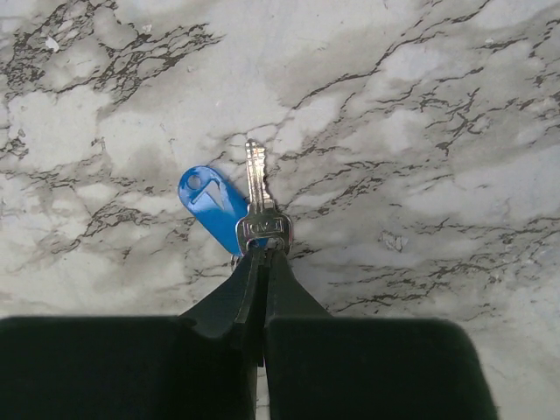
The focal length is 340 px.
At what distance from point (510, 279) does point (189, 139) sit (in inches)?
5.88

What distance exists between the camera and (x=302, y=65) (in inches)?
5.67

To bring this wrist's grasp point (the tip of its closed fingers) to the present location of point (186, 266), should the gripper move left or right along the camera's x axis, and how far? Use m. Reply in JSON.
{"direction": "left", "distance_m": 0.041}

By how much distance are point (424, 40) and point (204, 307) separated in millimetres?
126

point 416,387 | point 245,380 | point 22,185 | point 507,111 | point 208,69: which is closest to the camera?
point 416,387

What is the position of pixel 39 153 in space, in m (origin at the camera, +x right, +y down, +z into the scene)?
(-0.131, -0.033, 0.182)

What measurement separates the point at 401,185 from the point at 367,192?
0.046 feet

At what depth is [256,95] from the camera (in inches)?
5.92

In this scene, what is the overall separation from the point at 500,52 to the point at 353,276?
0.10m

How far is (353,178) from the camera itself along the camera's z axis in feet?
0.47

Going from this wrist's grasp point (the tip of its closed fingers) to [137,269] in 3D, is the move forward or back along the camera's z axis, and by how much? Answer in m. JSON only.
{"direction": "forward", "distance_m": 0.027}

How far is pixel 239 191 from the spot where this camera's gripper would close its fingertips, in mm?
33

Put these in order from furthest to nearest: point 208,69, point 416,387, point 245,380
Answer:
point 208,69 > point 245,380 > point 416,387

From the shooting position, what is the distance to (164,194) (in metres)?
0.17

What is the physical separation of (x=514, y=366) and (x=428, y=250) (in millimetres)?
58

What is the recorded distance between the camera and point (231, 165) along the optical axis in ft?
0.52

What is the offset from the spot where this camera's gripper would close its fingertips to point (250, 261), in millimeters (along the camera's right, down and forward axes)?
(-5, -2, -25)

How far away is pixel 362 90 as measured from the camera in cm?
14.0

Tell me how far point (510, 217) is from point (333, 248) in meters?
0.07

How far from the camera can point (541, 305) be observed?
0.436ft

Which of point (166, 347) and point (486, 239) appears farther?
point (486, 239)

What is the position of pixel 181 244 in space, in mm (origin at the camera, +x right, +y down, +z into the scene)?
(-50, 15, 168)

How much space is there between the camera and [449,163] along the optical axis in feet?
0.44

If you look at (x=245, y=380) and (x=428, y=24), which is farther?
(x=428, y=24)

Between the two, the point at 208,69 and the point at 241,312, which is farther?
the point at 208,69

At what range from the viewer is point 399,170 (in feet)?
0.46

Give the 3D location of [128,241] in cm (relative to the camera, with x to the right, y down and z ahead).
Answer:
(-7.9, 1.4, 17.5)
